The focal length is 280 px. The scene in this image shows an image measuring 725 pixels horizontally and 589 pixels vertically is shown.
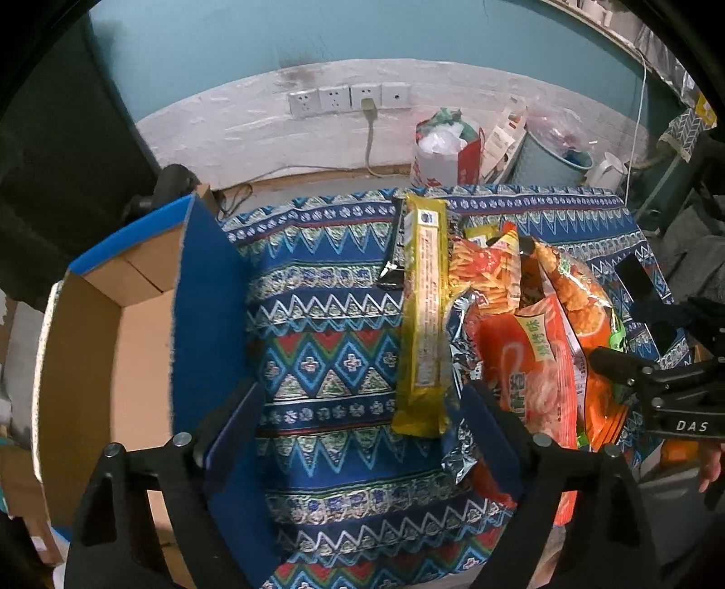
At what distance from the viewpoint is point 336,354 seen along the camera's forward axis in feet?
0.770

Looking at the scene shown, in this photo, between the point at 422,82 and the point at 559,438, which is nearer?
the point at 559,438

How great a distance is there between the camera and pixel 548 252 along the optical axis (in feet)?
0.509

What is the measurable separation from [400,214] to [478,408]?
227 millimetres

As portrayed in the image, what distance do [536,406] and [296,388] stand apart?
6.98 inches

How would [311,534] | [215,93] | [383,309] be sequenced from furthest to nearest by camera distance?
[215,93] > [383,309] > [311,534]

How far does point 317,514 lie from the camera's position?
0.167 m

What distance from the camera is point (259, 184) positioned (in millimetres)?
853

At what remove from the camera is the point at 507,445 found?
6.7 centimetres

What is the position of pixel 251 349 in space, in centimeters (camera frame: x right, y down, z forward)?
(-10.0, 4.0, 23.8)

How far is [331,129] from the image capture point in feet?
2.296

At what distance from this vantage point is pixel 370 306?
10.28 inches

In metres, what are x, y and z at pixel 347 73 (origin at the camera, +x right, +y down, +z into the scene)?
(-0.034, -0.606, 0.538)

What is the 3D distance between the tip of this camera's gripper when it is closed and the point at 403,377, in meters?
0.096

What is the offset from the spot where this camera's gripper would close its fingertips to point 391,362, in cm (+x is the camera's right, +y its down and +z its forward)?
(2.7, 1.5, 10.8)

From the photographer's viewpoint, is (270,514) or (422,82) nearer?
(270,514)

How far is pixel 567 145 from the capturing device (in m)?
0.495

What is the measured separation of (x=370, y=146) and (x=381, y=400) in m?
0.790

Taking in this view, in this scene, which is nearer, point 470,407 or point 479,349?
point 470,407

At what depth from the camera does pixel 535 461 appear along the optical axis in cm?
6.0

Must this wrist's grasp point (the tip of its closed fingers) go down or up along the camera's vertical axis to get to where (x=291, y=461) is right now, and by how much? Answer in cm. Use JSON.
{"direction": "down", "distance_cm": 8.9}

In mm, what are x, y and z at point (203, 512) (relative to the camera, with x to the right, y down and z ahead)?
(-36, 48, 43)

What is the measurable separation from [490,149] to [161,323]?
89.9 centimetres

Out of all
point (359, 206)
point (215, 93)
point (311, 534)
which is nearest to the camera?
point (311, 534)

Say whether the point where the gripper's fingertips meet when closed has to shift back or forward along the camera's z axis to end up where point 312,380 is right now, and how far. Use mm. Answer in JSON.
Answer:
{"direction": "forward", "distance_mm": 88}

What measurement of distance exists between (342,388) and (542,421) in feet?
0.506

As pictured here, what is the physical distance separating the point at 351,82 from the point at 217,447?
0.807 meters
